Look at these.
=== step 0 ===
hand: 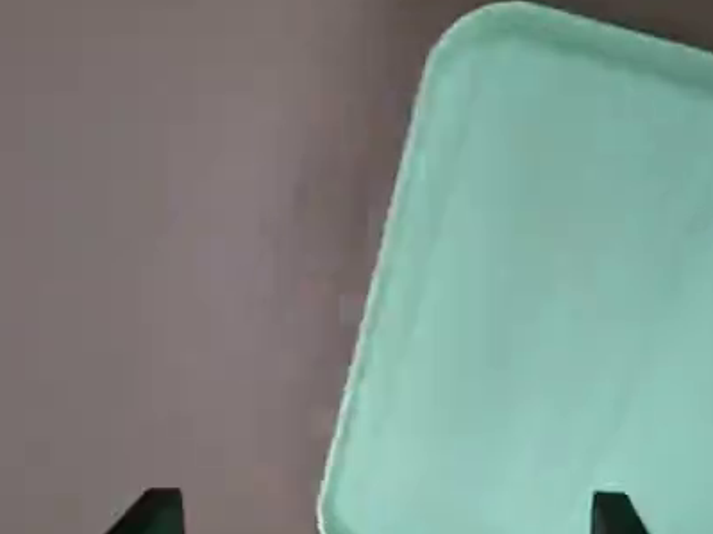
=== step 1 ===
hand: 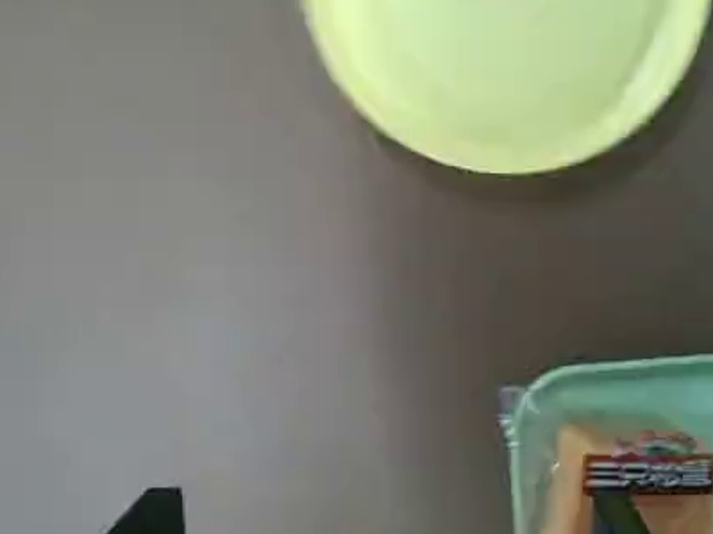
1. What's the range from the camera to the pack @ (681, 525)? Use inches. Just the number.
12
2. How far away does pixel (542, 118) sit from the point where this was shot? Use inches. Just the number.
13
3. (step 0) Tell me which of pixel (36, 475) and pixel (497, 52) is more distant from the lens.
pixel (36, 475)
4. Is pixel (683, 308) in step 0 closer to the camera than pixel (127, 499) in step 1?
Yes
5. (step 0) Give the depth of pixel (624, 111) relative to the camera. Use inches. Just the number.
10
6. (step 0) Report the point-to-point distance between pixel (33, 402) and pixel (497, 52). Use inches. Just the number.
10
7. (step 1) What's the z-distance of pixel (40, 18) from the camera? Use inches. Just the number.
14
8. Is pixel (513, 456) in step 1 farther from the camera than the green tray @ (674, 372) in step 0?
Yes
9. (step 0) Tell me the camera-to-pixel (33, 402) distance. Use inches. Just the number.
13
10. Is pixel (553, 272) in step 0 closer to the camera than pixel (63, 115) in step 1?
Yes
